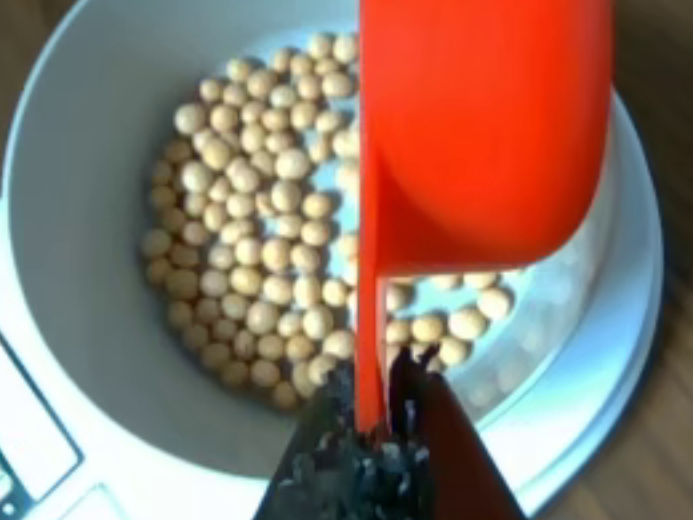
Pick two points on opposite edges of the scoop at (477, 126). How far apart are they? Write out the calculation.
True size: about 2.8 cm
Edge pixels: (361, 125), (606, 129)
Apparent size = sqrt((606 - 361)^2 + (129 - 125)^2) = 245 px
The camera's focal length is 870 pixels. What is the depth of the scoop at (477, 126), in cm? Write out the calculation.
Distance from the camera = focal length * true size / apparent size = 870 * 2.8 / 245 = 9.9 cm
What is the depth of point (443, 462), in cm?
7.3
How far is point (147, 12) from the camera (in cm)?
19.4
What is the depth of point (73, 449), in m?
0.215
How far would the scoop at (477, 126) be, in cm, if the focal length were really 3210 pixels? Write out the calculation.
Distance from the camera = focal length * true size / apparent size = 3210 * 2.8 / 245 = 36.7 cm
